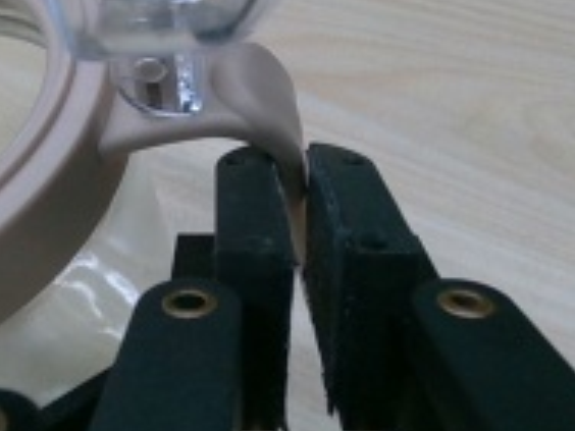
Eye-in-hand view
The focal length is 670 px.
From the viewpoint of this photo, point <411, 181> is 197 mm away.
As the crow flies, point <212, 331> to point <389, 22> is 194 mm.
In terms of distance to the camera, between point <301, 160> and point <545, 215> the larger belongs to point <545, 215>.
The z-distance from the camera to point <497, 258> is 182 mm.
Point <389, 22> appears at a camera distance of 237 mm.
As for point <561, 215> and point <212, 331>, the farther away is point <561, 215>.
